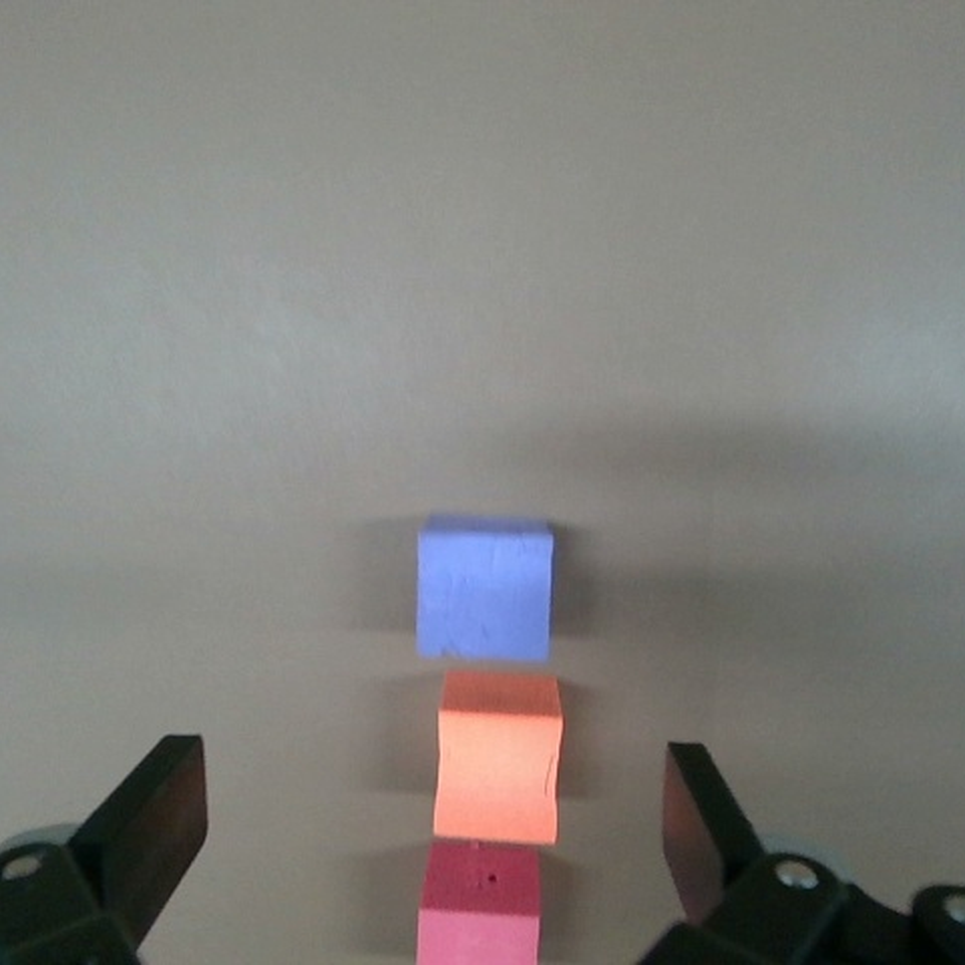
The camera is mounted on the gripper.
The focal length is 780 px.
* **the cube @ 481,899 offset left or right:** 0.3 in right
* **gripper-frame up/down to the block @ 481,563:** 0.5 in up
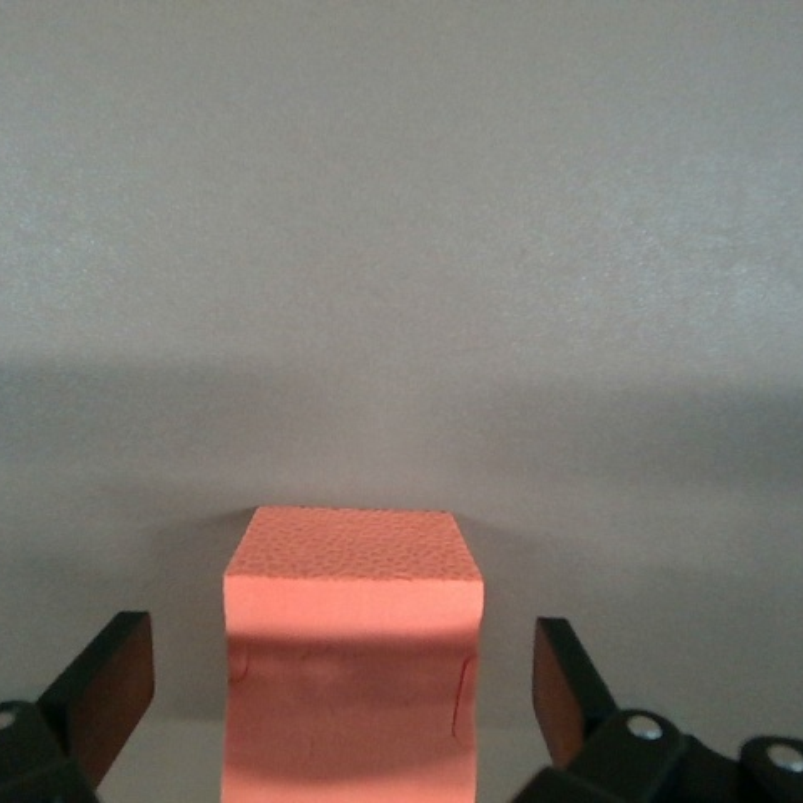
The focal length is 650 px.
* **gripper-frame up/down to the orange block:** 0.8 in up
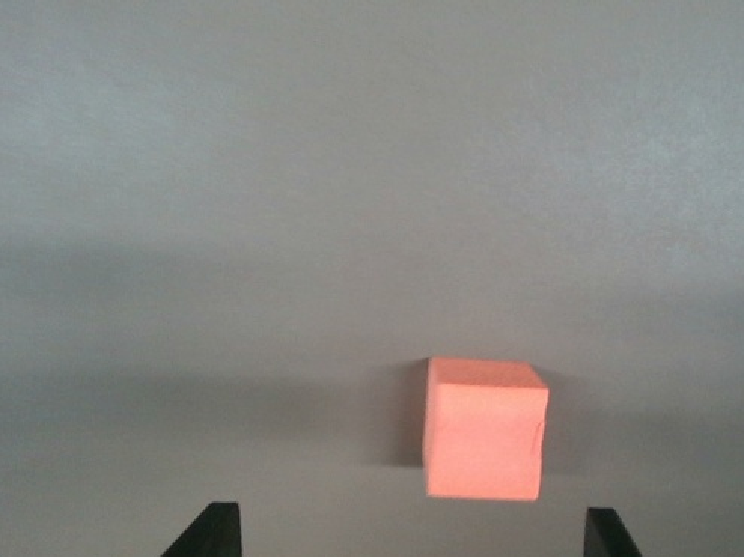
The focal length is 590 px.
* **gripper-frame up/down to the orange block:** 0.3 in up
